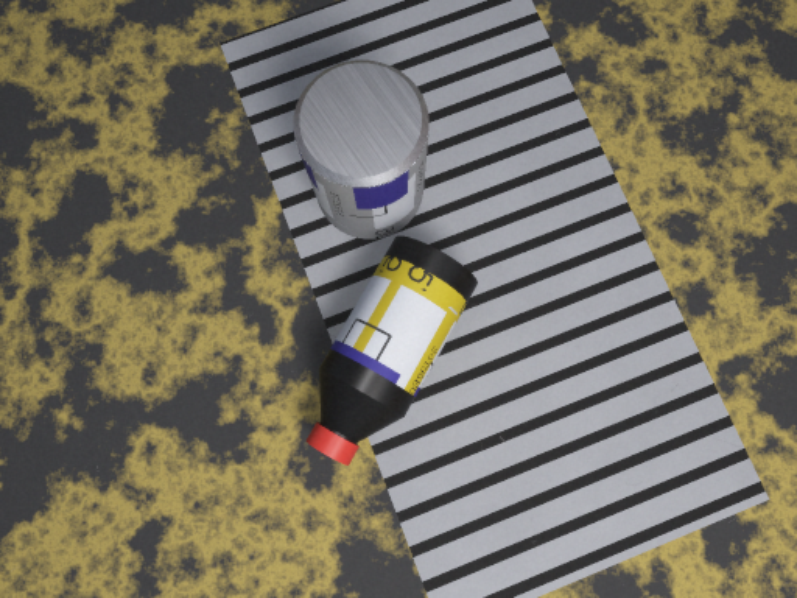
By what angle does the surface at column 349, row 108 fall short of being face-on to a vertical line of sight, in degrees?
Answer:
0 deg.
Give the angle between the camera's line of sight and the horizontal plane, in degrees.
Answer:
79 deg.
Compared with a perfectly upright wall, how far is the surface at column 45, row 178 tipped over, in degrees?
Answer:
90 deg.
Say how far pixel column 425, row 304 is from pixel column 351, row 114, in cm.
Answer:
11.5 centimetres.
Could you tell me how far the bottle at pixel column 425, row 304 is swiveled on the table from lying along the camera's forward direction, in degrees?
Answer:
31 deg.
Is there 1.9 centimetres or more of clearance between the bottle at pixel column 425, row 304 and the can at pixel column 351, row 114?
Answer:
No.
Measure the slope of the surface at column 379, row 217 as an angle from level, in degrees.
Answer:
90 deg.
